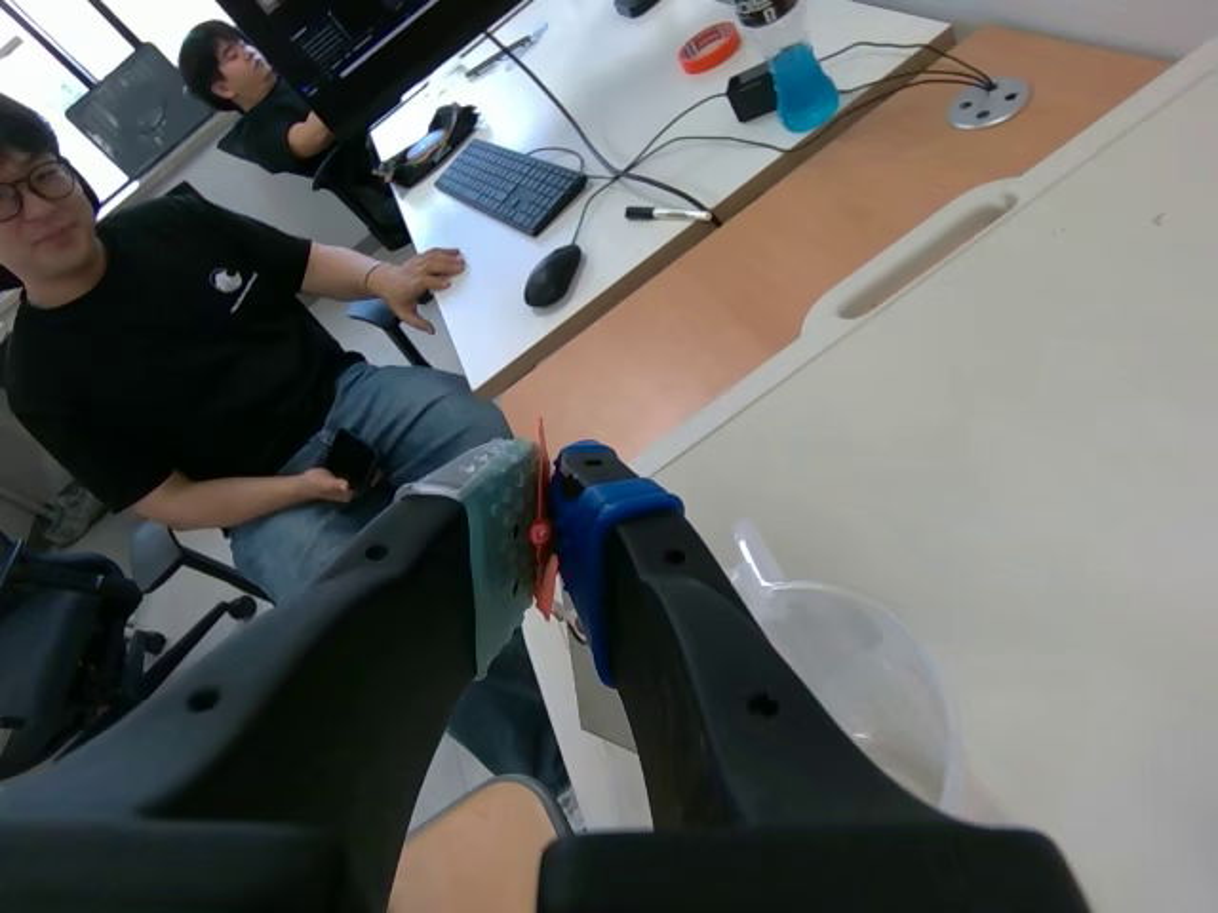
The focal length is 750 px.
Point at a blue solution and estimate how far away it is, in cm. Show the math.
Location: (805, 90)
Edges: (782, 52), (819, 126)
Size in the image = √((819 − 782)² + (126 − 52)²) = 83 px
Actual size ≈ 9.1 cm
Depth = focal length × actual size ÷ size in the image = 750 × 9.1 ÷ 83 = 82.2 cm
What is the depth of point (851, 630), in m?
0.209
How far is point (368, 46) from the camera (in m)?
1.108
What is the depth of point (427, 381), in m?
1.246
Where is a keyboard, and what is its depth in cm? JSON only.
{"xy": [518, 189], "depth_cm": 112.7}
